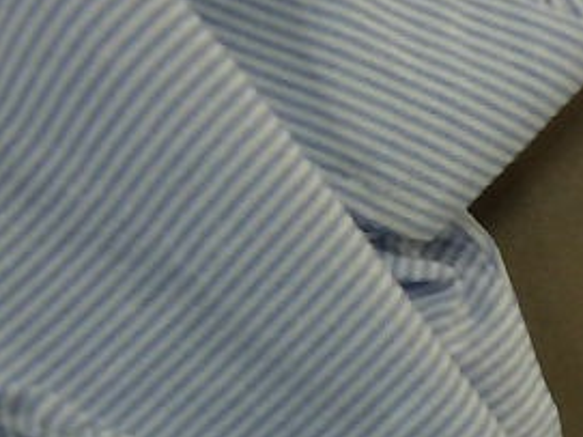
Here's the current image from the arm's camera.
Query: Roughly how far is the point at (203, 414) from the point at (50, 272) in the actual scene (centimeters)? Number only.
Result: 3.2
Query: How far apart, point to point, are the point at (254, 166) and the point at (82, 26) (centimeters)? Number only.
Result: 3.1
Query: Let me know the depth of the point at (82, 26). (in centimeters) Number only.
Result: 15.4
Query: In this picture, how far from the camera is the point at (254, 166) (centimeters)? Number only.
Result: 15.2
Query: Camera-to-point at (366, 3) range (centimeters)? Number only.
Result: 16.6
Query: Depth reading at the point at (186, 369) (centimeters)? Number only.
Result: 15.7
